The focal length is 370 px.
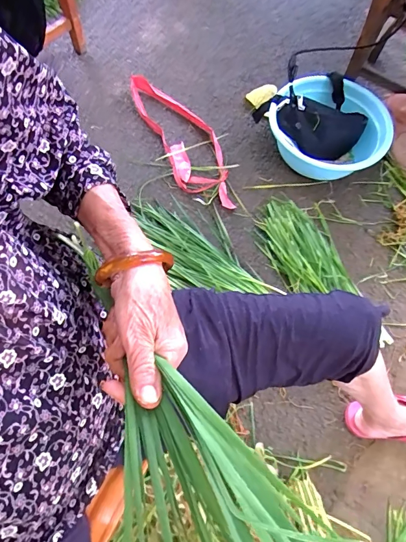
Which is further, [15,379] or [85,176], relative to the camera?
[85,176]

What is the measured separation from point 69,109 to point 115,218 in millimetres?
132

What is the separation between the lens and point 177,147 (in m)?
1.065

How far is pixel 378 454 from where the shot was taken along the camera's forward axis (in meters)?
0.772

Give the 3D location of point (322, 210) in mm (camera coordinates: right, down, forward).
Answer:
(325, -165, 1017)

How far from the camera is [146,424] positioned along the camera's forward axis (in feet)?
0.843

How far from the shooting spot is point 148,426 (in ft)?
0.842

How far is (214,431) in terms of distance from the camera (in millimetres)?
225

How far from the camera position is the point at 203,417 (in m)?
0.231

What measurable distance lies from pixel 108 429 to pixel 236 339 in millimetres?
171

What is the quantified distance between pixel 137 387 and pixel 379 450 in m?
0.719

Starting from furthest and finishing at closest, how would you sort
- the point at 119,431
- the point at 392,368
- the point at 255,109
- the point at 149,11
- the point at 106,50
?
the point at 149,11, the point at 106,50, the point at 255,109, the point at 392,368, the point at 119,431

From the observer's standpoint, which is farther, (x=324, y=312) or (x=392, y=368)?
(x=392, y=368)

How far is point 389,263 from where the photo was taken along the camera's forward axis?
36.91 inches

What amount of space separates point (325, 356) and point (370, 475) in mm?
459

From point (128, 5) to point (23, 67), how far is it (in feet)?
4.955

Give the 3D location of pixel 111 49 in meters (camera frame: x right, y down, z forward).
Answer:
(-0.308, -0.750, 1.266)

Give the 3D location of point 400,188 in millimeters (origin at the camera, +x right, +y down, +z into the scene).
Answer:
(539, -226, 1020)

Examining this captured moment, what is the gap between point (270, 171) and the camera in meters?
1.047

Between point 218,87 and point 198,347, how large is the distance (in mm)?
1006

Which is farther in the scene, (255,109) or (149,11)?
(149,11)

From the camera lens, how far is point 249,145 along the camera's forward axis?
1080mm

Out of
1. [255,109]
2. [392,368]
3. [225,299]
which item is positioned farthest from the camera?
[255,109]
